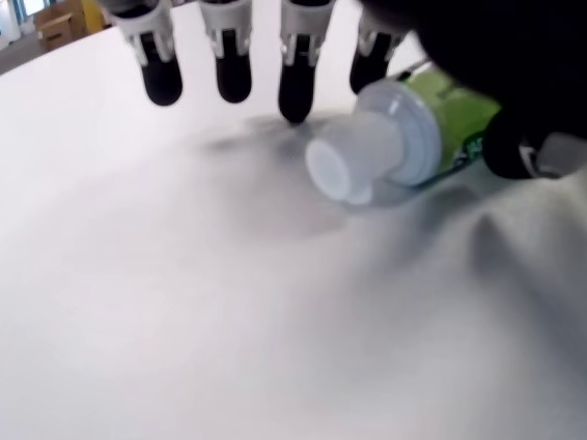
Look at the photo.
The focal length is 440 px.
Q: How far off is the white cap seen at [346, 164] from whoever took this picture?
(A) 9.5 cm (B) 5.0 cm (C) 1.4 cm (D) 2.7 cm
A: A
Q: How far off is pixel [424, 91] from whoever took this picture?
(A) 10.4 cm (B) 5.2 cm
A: A
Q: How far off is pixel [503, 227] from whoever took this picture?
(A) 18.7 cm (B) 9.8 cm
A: B
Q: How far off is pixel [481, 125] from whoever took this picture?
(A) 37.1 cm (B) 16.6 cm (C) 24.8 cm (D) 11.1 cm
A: D
